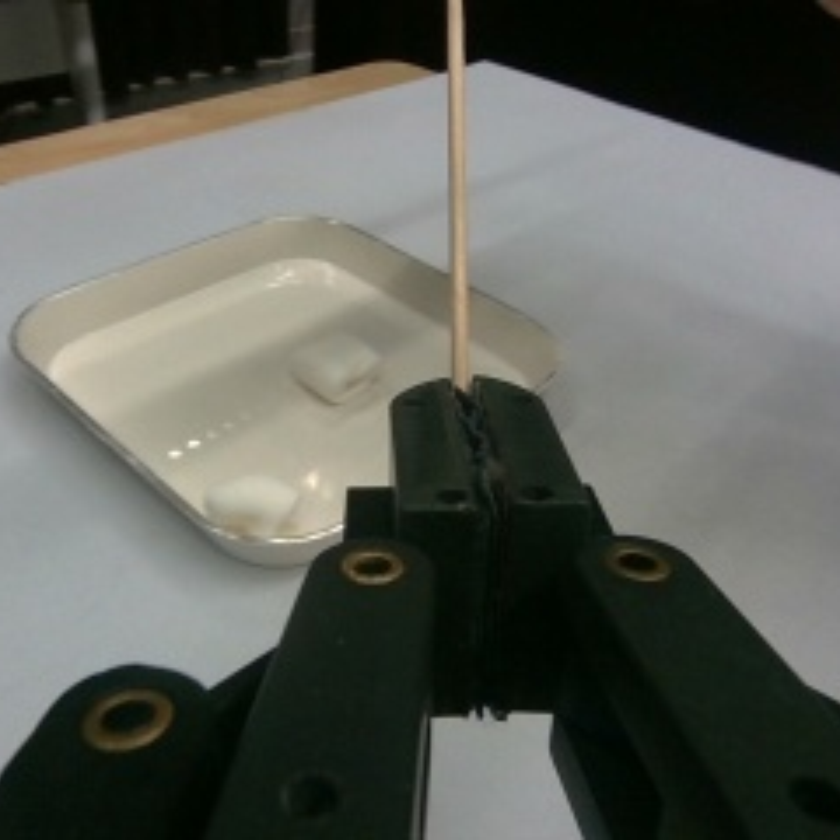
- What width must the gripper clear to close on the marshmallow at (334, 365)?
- 2.4 centimeters
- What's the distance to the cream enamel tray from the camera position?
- 28.0 centimeters
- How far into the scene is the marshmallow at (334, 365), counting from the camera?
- 26.0 centimeters
